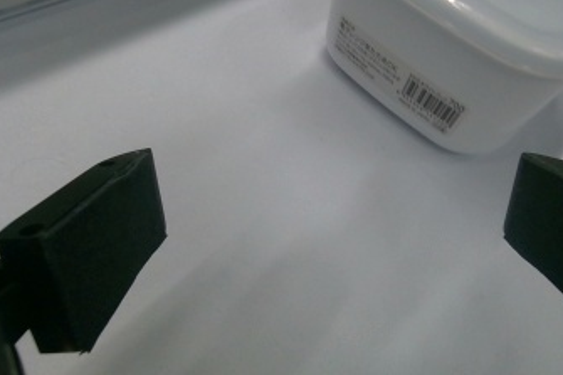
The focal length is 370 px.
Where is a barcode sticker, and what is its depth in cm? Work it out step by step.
Position in the image: (384, 68)
Opposite edges: (337, 34), (456, 122)
Apparent size = √((456 - 337)² + (122 - 34)²) = 148 px
True size ≈ 6.5 cm
Depth = focal length · true size / apparent size = 370 · 6.5 / 148 = 16.2 cm
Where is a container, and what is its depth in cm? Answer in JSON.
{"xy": [464, 44], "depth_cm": 12.3}
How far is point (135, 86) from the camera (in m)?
0.164
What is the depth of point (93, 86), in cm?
16.0
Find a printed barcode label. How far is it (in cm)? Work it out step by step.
Position in the image: (439, 110)
Opposite edges: (403, 86), (456, 121)
Apparent size = √((456 - 403)² + (121 - 86)²) = 64 px
True size ≈ 2.6 cm
Depth = focal length · true size / apparent size = 370 · 2.6 / 64 = 15.0 cm
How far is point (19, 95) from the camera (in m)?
0.152
